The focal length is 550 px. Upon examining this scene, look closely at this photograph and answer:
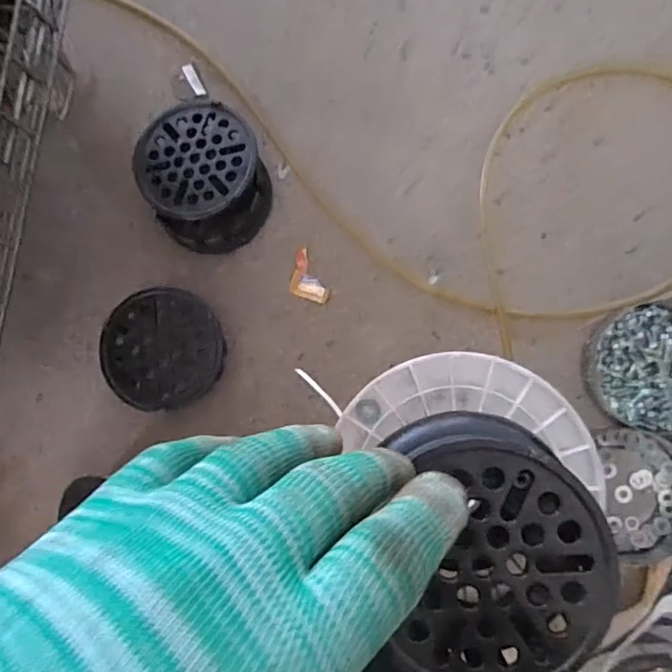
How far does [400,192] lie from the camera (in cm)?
61.3

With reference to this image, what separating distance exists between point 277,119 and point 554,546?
1.736ft

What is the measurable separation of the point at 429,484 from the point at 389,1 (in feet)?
2.056

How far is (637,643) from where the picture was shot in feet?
1.626

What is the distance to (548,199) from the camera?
0.605 meters

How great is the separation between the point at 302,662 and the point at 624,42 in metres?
0.705

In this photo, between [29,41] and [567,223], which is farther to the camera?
[567,223]

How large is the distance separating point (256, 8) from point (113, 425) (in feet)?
1.697

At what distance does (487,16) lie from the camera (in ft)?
2.033

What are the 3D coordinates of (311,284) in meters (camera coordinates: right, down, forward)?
(-0.028, -0.058, 0.621)

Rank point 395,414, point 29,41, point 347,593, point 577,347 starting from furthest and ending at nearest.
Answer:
1. point 577,347
2. point 29,41
3. point 395,414
4. point 347,593

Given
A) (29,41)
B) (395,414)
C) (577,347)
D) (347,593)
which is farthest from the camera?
(577,347)

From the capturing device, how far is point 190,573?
0.401 ft

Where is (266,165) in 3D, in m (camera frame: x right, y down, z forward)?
(-0.079, -0.195, 0.627)

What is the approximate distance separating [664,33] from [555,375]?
15.59 inches

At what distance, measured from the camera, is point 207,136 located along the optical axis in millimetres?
592

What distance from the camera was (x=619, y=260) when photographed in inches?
23.43

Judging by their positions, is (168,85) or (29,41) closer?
(29,41)

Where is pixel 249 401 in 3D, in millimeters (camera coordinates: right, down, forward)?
(-98, 74, 621)

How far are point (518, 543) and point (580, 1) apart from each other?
60.2cm

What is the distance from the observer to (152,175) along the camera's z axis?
22.96 inches

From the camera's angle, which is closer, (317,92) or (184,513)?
(184,513)

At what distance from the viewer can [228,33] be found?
653 mm
